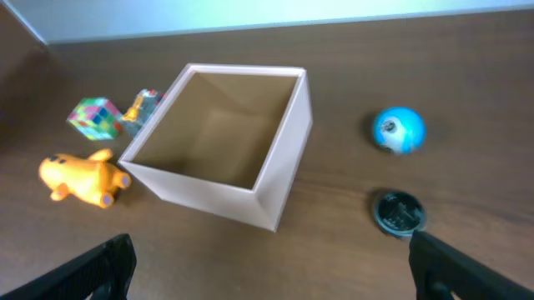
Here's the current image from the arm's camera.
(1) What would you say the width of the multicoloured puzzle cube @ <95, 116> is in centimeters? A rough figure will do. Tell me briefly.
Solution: Around 9 cm, I'd say.
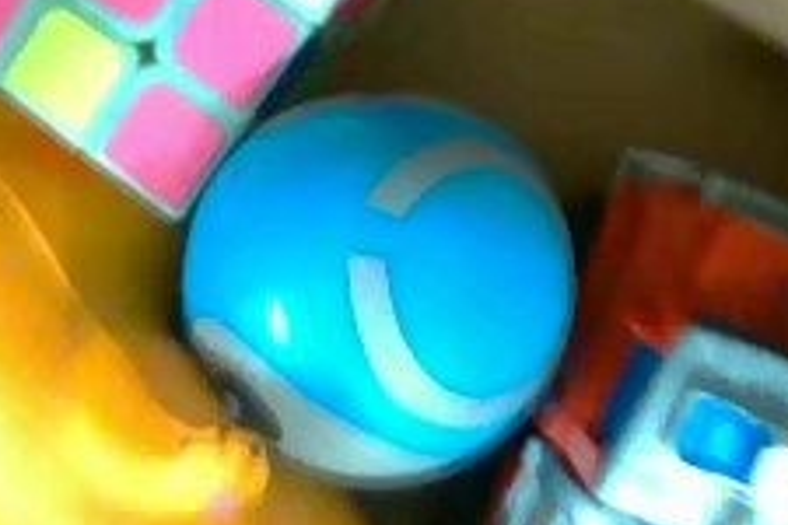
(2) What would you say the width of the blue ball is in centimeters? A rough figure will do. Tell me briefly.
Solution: Around 6 cm, I'd say.
